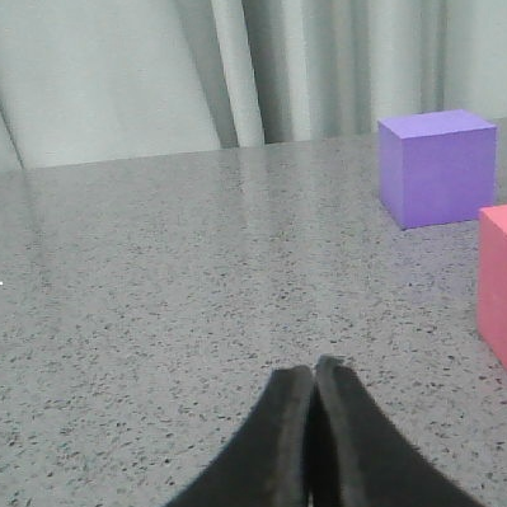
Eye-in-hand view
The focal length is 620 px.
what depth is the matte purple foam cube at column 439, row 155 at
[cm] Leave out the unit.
38.3

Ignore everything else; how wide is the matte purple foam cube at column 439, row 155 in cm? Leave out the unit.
7.9

